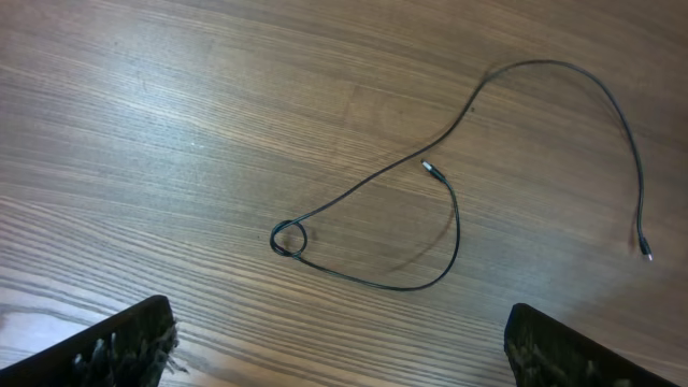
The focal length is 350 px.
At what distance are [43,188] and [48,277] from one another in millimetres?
94

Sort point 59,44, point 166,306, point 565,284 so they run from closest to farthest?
point 166,306 < point 59,44 < point 565,284

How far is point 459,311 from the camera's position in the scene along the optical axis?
0.41 meters

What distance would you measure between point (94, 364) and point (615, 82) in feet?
1.85

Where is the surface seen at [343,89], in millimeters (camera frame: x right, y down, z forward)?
(-1, -119, 398)

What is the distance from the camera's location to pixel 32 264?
362 mm

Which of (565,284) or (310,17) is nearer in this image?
(310,17)

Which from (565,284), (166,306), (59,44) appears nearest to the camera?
(166,306)

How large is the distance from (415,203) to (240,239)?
0.666 feet

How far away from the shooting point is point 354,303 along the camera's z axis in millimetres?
400

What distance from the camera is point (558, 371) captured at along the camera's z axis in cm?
7.5

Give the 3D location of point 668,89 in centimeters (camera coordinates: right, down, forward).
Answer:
(41.6, -13.4, 44.3)

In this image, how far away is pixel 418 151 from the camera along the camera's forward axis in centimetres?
40.7

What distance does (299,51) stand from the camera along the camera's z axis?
1.288ft

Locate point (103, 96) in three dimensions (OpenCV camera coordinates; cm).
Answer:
(-25.8, -10.5, 36.9)

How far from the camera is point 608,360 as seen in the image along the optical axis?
6.3 centimetres

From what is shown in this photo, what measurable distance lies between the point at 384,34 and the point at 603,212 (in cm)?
35.0

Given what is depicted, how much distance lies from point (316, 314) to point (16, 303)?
31.4cm

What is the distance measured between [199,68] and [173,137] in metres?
0.08

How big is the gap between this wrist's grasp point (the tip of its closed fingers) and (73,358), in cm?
5.8

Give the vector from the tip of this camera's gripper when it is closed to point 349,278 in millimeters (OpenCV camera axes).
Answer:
(7, 62, 298)

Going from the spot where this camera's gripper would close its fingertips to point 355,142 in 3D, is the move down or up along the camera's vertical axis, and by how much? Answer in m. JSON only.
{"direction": "up", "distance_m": 0.093}

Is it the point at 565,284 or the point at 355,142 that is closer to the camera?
the point at 355,142

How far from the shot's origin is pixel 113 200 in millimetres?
371

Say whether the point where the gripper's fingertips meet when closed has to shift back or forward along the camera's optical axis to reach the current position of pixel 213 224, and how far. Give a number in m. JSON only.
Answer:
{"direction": "forward", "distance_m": 0.287}

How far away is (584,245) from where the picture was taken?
0.43 metres

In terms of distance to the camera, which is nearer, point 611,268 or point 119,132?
point 119,132
